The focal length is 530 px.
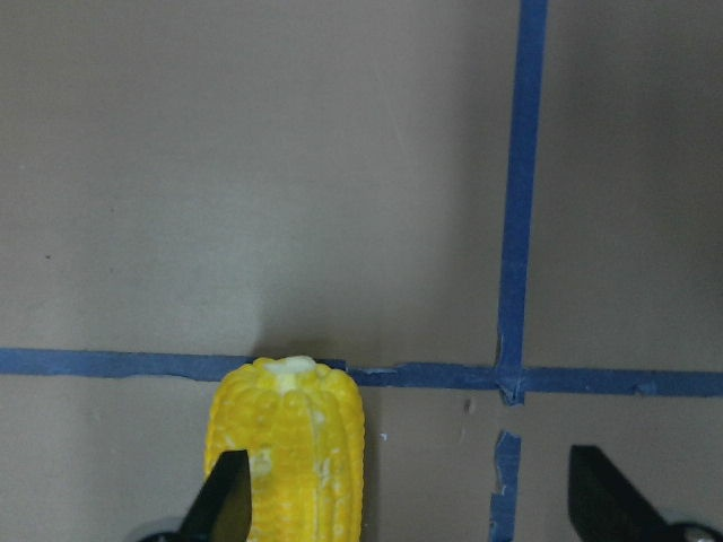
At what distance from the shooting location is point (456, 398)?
224 millimetres

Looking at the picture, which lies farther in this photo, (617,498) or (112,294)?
(112,294)

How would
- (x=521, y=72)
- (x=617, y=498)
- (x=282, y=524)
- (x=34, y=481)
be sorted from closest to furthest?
(x=617, y=498)
(x=282, y=524)
(x=521, y=72)
(x=34, y=481)

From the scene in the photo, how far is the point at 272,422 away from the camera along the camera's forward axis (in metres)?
0.186

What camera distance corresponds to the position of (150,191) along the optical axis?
0.214 m

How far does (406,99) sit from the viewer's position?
209 millimetres

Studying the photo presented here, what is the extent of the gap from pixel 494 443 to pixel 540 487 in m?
0.029

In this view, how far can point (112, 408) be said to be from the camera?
0.736 ft

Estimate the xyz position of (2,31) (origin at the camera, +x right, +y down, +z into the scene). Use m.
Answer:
(-0.143, -0.094, 0.204)

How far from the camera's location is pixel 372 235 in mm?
216

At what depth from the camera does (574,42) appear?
206 mm

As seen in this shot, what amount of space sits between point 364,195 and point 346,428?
0.299 ft

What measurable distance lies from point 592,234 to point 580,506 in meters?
0.119

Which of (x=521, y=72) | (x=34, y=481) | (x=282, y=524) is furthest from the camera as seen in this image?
(x=34, y=481)

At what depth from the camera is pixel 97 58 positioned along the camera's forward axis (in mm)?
206

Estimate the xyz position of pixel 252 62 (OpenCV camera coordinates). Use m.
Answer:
(-0.046, -0.082, 0.207)

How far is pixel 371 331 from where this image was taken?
0.221 m

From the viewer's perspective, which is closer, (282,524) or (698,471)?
(282,524)

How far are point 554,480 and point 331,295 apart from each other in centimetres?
12.6

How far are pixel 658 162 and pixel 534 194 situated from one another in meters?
0.051

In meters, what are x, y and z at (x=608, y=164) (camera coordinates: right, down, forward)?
(0.096, -0.044, 0.213)

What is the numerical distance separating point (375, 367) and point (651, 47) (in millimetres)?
169

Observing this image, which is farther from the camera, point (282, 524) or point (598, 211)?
point (598, 211)
